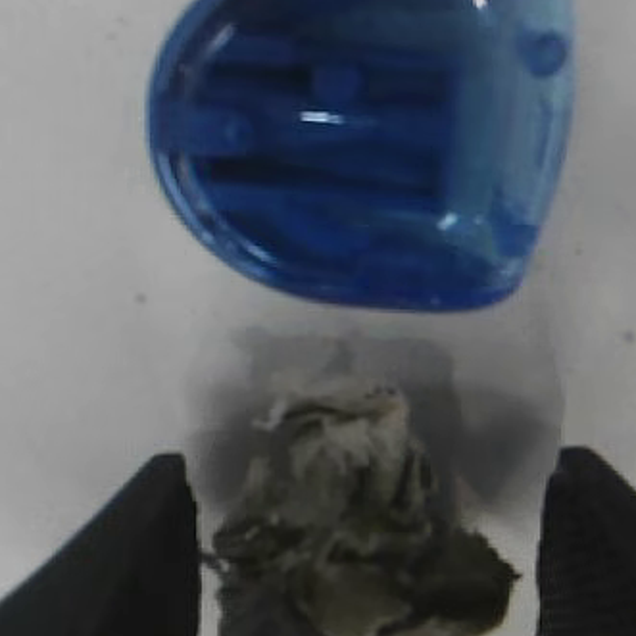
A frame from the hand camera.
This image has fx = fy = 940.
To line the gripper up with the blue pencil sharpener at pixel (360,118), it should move 0 mm left and 50 mm up.
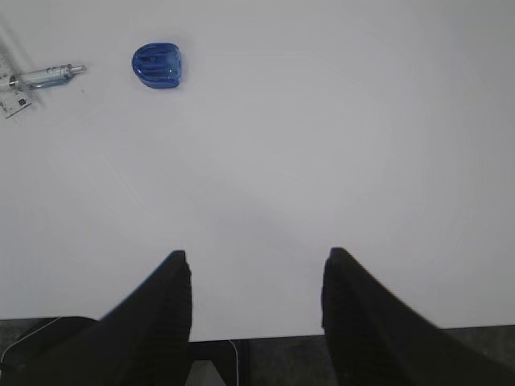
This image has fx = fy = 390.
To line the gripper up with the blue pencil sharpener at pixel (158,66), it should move 78 mm left and 19 mm up.
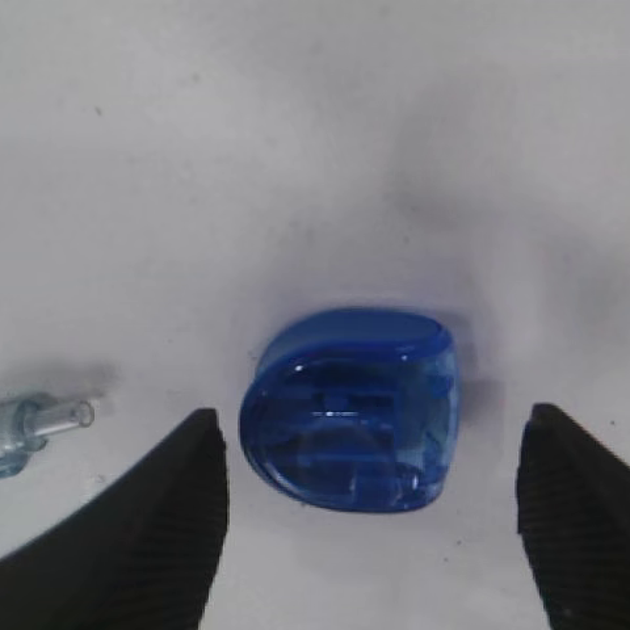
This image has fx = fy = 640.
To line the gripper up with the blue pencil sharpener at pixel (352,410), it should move 3 mm left and 5 mm up.
